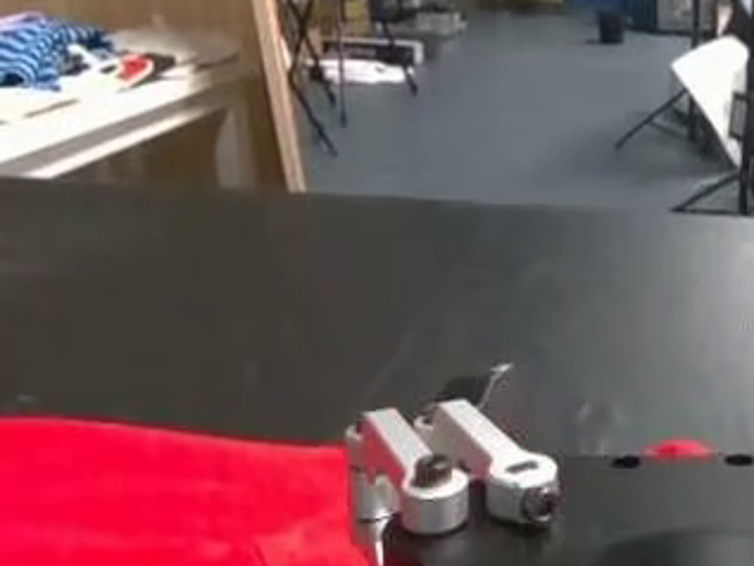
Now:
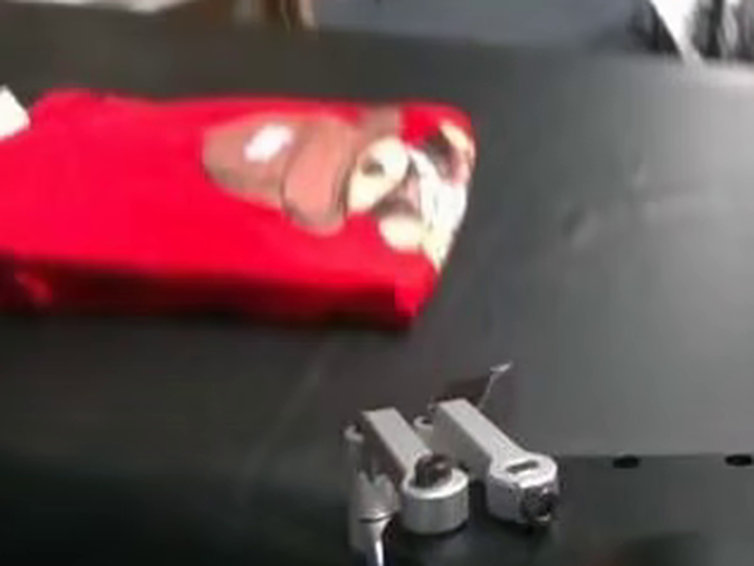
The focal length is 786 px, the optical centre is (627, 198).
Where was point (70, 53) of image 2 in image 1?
out of view
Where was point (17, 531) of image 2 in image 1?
out of view
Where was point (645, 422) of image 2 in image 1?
out of view
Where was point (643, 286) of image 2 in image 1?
out of view
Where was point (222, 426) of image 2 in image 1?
out of view
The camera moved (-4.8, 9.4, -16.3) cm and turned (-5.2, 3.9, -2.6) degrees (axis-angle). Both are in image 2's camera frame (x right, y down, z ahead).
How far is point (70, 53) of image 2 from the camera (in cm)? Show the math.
Match in image 1: out of view, so can't triangulate
Depth ≈ 66.0 cm
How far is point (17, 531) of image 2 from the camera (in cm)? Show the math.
Match in image 1: out of view, so can't triangulate
Depth ≈ 25.9 cm
